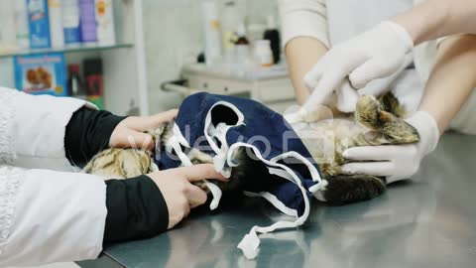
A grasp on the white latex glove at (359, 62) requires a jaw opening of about 0.1 m.
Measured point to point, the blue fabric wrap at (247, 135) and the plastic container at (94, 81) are 1.4 m apart.
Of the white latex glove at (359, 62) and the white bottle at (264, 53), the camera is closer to the white latex glove.
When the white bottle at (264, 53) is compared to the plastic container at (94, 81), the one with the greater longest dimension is the plastic container.
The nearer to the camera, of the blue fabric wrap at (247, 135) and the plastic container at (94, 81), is the blue fabric wrap.
